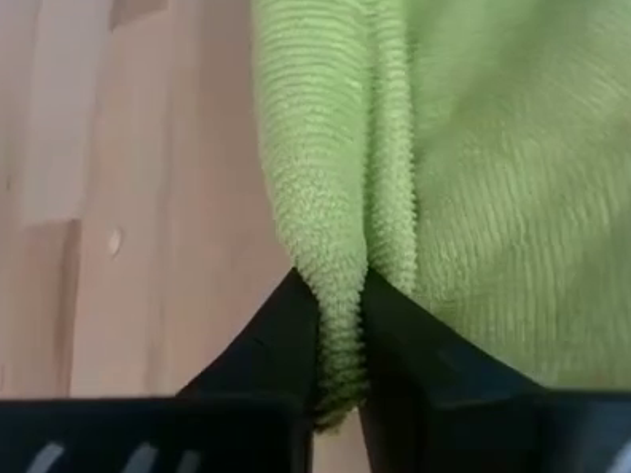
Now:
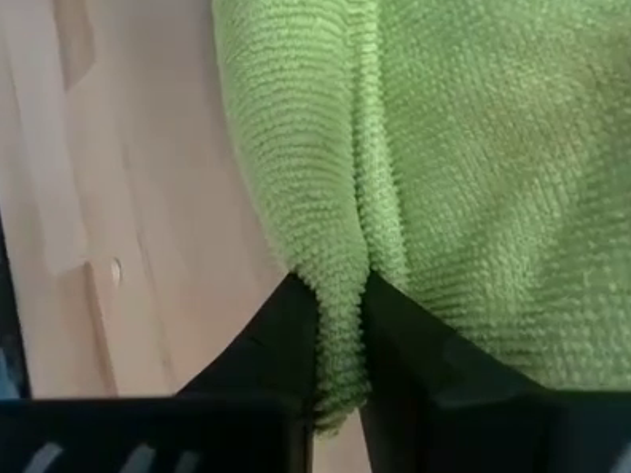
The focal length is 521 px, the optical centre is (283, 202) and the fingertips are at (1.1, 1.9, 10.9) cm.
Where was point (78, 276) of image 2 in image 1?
[59, 232]
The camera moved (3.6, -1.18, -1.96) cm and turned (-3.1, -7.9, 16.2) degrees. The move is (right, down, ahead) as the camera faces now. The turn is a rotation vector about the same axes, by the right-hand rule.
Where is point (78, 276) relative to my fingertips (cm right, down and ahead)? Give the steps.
In image 1: (59, 232)
Lens distortion: small
Without the rotation = (59, 232) rotated by (3.1, 7.9, -16.2) degrees = (152, 252)
Shift in x = 152 - 78 = 74 px
Pixels from centre = 152 - 283 = -131 px
Depth = (focal length * move right - pixels from centre * move ahead) / shift = (521 * 3.6 - (-131) * (-1.96)) / 74 = (1875.6 - 256.76) / 74 = 1618.84 / 74 = 21.9 cm
Right of the camera = (x - centre x) * depth / focal length = (78 - 283) * 21.9 / 521 = -8.6 cm
Down from the camera = (y - centre y) * depth / focal length = (276 - 202) * 21.9 / 521 = 3.1 cm
From the fingertips = (right, down, depth) - fingertips = (-8.6, 3.1, 21.9) - (1.1, 1.9, 10.9) = (-9.7, 1.2, 11.0) cm
Between the fingers? no
